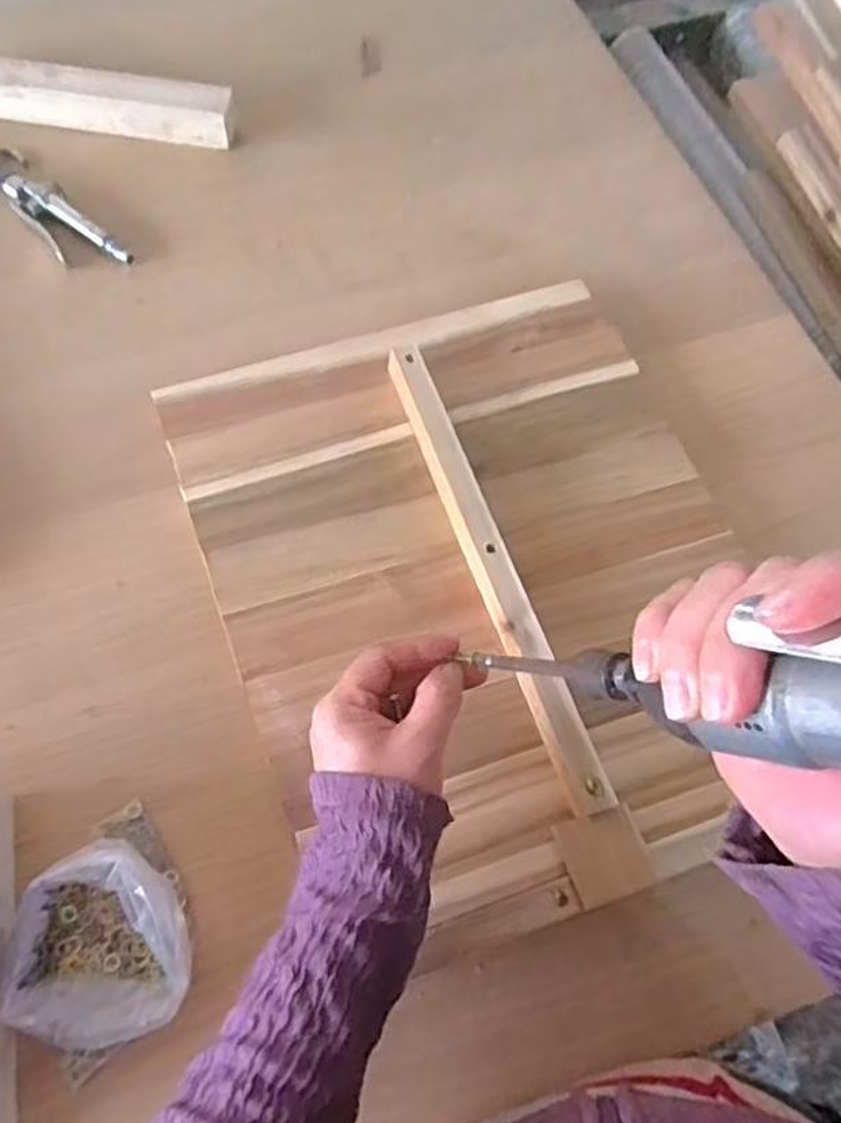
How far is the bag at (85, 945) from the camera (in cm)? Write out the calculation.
Edge pixels: (4, 1021), (183, 891)
Physical span ≈ 11.9 cm
Apparent span = √((183 − 4)² + (1021 − 891)²) = 221 px
Focal length ≈ 780 px
Distance = focal length × physical span ÷ apparent span = 780 × 11.9 ÷ 221 = 42.0 cm
